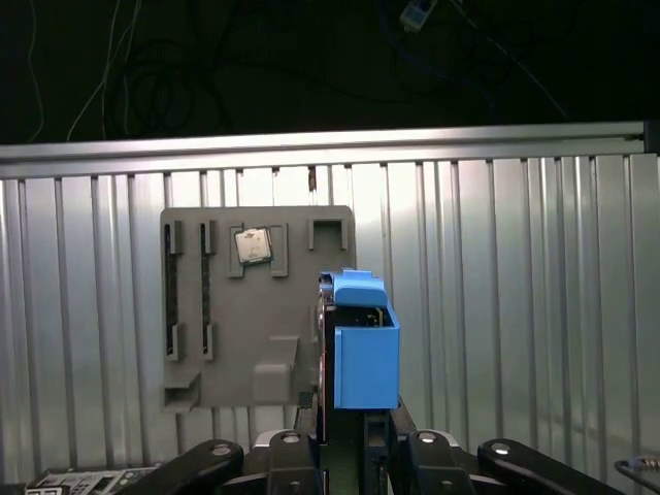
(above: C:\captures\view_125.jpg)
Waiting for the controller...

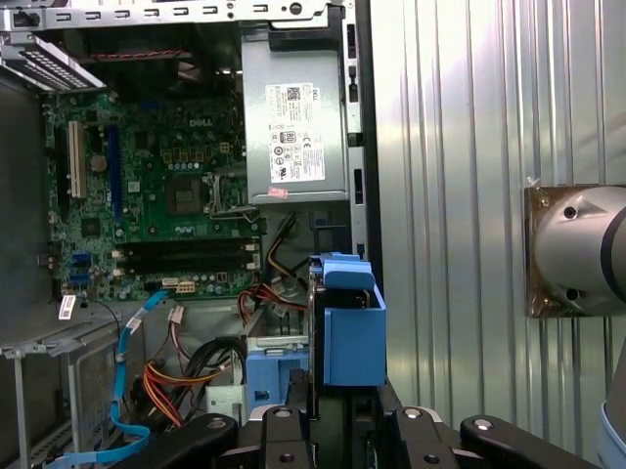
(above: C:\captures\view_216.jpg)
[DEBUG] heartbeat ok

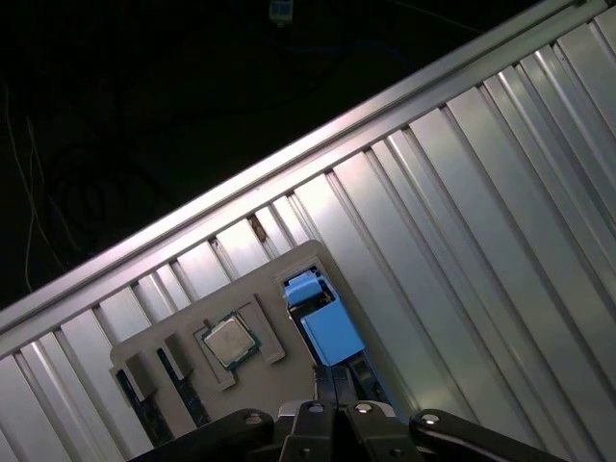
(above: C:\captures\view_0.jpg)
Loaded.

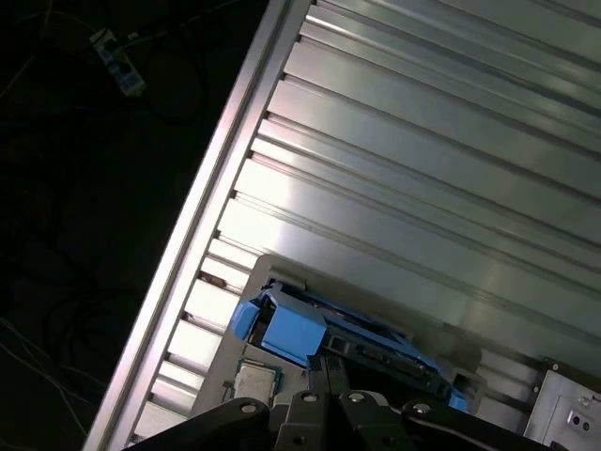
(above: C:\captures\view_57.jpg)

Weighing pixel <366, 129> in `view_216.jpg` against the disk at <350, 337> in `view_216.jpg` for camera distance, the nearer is the disk at <350, 337> in `view_216.jpg`.
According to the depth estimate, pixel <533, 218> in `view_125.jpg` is 46 centimeters from the camera.
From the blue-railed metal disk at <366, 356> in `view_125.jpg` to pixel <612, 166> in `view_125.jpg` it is 48 centimeters.
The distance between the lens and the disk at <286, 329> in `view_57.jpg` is 18 centimeters.
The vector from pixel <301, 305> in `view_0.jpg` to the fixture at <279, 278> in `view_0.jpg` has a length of 14 centimeters.
